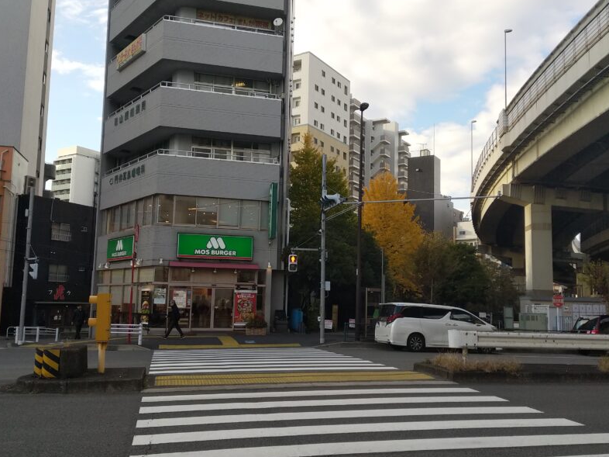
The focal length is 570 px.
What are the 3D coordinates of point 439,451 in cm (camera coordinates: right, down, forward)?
(153, 253, 638)

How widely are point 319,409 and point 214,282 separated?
23.5m

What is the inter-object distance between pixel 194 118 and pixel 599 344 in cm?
2520

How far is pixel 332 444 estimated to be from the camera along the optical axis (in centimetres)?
668

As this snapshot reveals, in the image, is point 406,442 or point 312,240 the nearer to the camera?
point 406,442

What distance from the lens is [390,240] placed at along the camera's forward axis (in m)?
48.4

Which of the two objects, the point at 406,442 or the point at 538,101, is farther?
the point at 538,101

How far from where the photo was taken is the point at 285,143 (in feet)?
114

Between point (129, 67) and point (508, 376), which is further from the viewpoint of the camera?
point (129, 67)

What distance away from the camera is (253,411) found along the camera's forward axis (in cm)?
861

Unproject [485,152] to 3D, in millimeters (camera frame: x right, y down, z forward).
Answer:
(14373, -6023, 45106)

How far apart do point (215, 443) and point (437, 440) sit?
8.83ft

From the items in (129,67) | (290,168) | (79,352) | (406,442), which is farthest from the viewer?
(290,168)

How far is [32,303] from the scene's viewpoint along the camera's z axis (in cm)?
4671

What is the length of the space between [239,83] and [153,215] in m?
9.60

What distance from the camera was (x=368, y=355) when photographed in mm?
19035

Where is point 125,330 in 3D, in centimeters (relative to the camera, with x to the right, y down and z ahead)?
(-851, 483, 2718)

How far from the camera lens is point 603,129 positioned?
1140 inches

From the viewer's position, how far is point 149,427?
24.9ft

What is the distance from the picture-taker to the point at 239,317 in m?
31.7

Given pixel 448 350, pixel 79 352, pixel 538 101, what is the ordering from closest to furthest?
pixel 79 352, pixel 448 350, pixel 538 101

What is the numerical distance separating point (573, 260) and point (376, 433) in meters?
79.3

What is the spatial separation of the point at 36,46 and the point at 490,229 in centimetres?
5444
